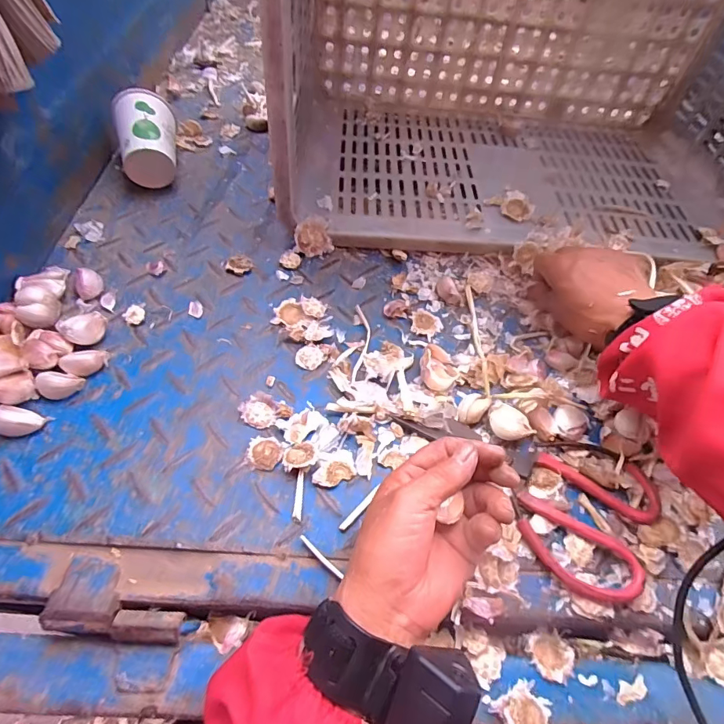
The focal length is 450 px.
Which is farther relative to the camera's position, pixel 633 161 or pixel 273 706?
pixel 633 161

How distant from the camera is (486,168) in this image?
1.791 ft

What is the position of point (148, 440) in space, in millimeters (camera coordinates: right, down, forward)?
(-162, 60, 337)

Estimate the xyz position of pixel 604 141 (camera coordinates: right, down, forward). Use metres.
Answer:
(0.336, -0.305, 0.617)

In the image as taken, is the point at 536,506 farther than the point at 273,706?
Yes

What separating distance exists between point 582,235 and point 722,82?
29.1 cm

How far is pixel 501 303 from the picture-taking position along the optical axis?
44.8 cm

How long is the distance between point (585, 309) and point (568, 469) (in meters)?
0.125

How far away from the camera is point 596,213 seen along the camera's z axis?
1.673 ft

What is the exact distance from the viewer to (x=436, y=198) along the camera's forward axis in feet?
1.650

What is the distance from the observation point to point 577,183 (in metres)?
0.544

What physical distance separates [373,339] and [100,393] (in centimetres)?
23.0

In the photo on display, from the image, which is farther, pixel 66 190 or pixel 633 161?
pixel 633 161

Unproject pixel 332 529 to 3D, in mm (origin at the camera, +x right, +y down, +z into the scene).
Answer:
(-20, 116, 310)

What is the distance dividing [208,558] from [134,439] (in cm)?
10.7

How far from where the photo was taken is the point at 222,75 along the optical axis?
0.668m

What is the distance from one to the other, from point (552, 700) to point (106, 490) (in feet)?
1.067

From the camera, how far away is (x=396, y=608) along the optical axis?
0.797 feet

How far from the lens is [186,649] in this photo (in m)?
0.283

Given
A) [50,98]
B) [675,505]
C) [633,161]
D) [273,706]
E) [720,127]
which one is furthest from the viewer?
[633,161]

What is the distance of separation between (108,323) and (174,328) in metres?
0.054

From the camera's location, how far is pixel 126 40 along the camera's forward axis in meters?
0.544

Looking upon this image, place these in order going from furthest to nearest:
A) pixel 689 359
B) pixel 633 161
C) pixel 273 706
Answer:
pixel 633 161 → pixel 689 359 → pixel 273 706
